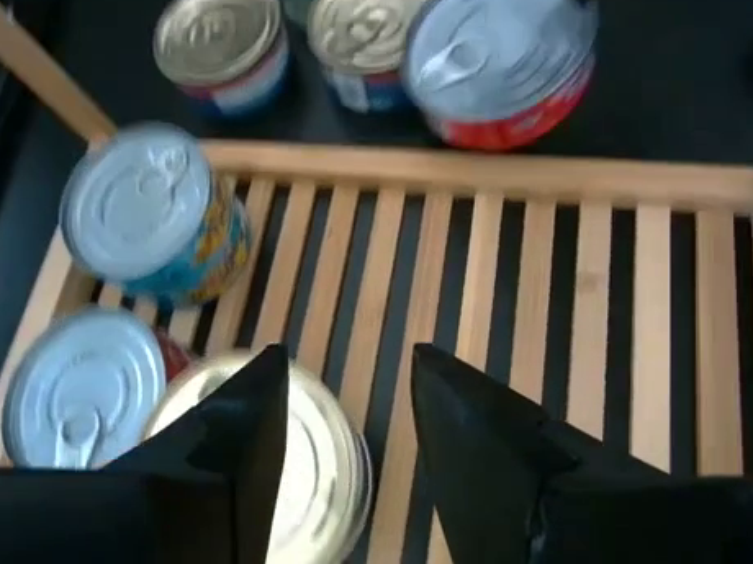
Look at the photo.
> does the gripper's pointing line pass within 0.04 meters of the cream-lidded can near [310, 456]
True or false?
False
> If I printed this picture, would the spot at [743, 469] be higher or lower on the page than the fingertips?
In the picture, the spot at [743, 469] appears lower than the fingertips.
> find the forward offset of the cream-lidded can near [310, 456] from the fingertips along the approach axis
Roughly 9 centimeters ahead of the tips.
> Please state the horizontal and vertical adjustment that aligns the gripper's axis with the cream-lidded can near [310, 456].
It's 1 centimeter to the left and 9 centimeters down.
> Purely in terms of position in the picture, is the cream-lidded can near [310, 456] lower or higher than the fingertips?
In the picture, the cream-lidded can near [310, 456] appears lower than the fingertips.
